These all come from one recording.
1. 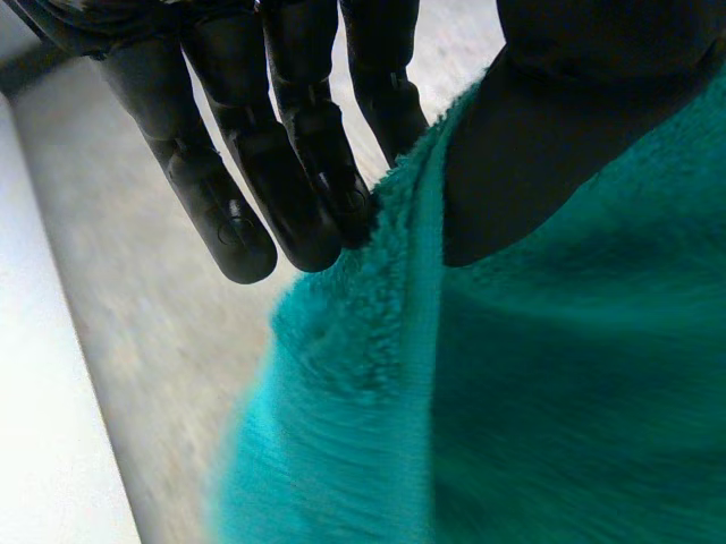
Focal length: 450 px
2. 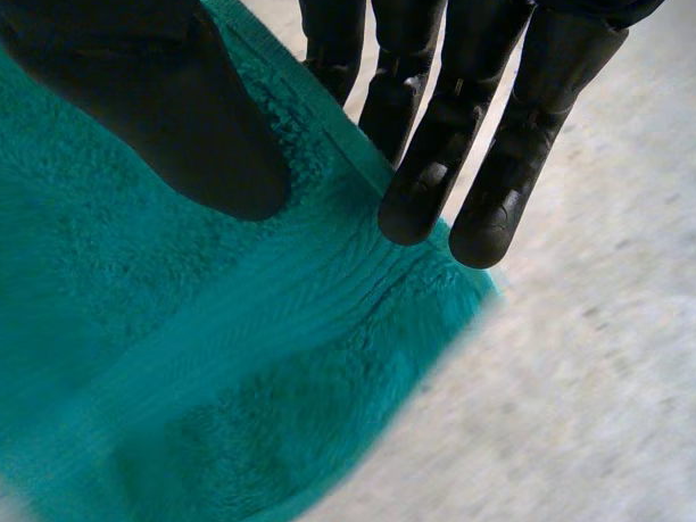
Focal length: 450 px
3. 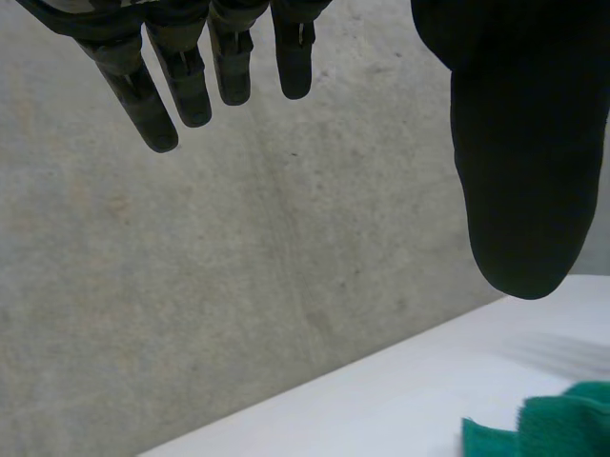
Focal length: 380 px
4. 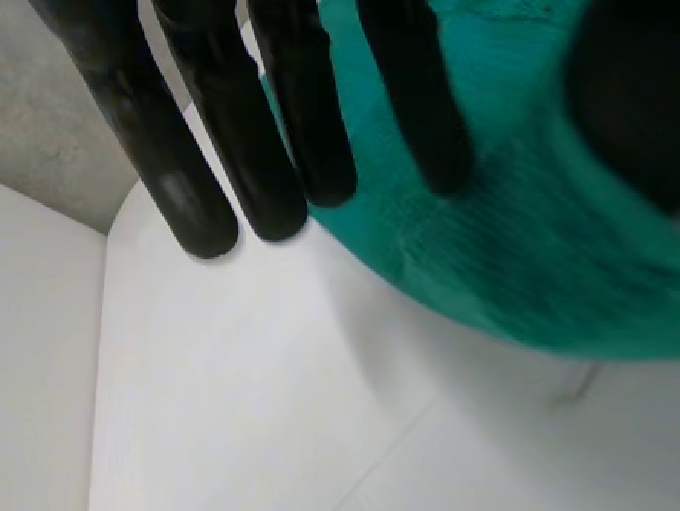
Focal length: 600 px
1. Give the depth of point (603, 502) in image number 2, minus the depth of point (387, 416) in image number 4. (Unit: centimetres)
36.9
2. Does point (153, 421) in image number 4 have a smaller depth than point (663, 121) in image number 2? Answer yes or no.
yes
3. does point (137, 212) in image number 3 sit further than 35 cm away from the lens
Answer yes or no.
yes
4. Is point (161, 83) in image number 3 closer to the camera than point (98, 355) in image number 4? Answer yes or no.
no
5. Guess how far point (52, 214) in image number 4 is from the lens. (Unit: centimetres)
63.5
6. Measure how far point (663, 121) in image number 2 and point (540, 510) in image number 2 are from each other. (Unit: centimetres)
67.1
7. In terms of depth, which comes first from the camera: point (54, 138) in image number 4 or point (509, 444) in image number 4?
point (509, 444) in image number 4
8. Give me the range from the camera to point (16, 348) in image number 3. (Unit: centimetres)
57.6
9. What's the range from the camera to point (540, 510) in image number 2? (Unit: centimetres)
54.8
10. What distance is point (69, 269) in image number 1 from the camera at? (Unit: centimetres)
85.0
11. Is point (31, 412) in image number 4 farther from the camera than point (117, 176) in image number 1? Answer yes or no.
no
